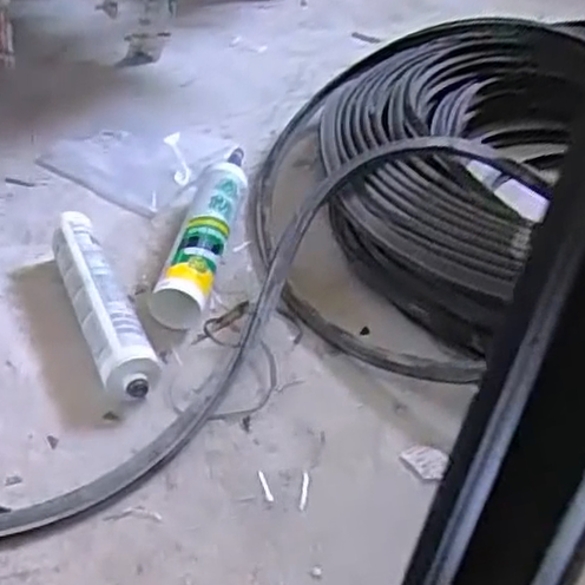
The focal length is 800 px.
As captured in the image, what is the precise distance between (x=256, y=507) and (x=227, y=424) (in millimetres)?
80

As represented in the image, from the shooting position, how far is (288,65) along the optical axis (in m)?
1.17

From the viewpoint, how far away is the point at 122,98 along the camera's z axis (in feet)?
3.56

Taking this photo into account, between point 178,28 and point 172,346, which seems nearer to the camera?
point 172,346

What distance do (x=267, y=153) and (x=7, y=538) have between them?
57.9cm

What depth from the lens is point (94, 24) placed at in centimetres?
124.8

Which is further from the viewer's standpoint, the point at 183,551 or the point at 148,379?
the point at 148,379

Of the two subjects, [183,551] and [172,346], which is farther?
[172,346]

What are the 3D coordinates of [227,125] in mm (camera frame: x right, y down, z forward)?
(-86, -214, 1036)

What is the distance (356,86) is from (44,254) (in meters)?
0.43

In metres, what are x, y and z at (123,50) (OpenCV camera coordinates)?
(-0.262, -0.374, 1.228)

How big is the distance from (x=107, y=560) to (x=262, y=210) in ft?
1.39

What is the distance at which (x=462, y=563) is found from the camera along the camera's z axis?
0.375 feet

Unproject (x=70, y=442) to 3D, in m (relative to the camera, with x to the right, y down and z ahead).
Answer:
(-0.177, 0.120, 0.616)

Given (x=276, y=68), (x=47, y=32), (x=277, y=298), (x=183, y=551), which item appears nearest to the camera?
(x=183, y=551)

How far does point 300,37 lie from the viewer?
1257 mm

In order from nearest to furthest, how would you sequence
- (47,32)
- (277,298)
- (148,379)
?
(148,379) < (277,298) < (47,32)

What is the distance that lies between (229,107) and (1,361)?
523 mm

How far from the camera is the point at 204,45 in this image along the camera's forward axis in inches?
47.52

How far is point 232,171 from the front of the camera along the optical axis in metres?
0.86

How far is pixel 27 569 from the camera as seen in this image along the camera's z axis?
0.53 metres

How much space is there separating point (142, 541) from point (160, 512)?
0.03 m

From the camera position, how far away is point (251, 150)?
98.1cm
